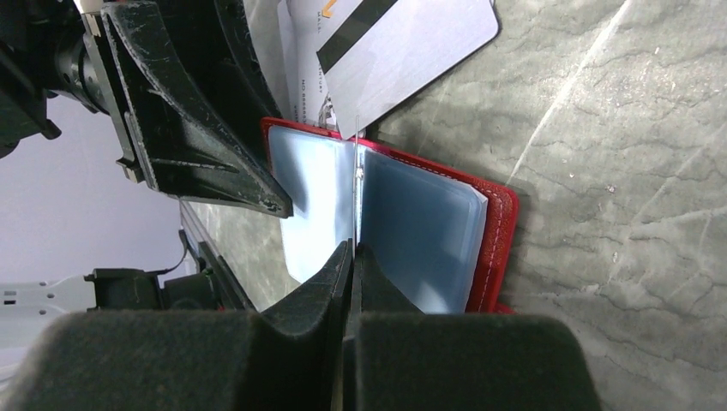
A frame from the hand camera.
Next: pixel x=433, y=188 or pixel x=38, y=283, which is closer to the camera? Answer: pixel x=433, y=188
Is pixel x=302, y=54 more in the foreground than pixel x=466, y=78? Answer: no
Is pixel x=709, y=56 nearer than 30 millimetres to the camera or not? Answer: no
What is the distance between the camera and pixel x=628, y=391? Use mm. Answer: roughly 98 millimetres
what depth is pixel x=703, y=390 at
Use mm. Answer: roughly 85 millimetres
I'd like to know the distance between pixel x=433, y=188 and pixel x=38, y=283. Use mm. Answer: roughly 431 millimetres
